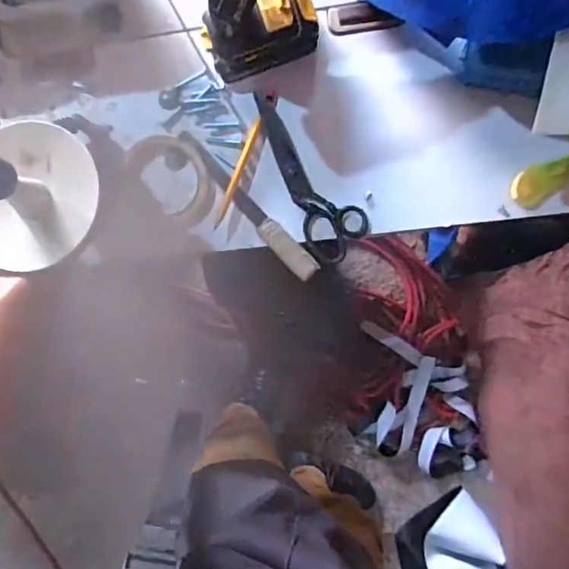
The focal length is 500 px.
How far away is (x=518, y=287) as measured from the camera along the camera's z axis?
1032mm

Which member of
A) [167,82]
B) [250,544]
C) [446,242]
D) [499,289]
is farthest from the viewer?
[446,242]

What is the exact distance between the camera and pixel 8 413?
1.164 metres

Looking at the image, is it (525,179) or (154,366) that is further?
(154,366)

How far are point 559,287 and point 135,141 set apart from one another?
2.256ft

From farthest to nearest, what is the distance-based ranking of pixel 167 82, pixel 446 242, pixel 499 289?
pixel 446 242, pixel 499 289, pixel 167 82

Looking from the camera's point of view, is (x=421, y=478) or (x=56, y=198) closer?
(x=56, y=198)

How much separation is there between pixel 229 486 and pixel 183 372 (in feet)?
2.893

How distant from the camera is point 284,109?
1.761 ft

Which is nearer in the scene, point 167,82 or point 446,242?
point 167,82

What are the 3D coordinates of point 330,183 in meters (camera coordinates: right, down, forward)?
(0.046, -0.107, 0.543)

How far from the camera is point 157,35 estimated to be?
0.530 m

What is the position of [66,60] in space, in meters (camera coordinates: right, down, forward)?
(-0.245, -0.250, 0.530)

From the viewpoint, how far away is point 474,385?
1.270 m

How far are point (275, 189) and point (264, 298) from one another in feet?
2.428

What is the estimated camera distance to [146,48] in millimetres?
530

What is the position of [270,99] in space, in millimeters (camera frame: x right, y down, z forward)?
(-18, -196, 533)

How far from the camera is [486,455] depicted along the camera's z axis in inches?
48.42

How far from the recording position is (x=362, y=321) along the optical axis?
4.155ft

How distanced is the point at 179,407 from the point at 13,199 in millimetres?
966

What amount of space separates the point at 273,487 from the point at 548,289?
659mm

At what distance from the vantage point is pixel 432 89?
543 mm

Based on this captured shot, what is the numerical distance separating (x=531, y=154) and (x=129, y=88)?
0.416 metres
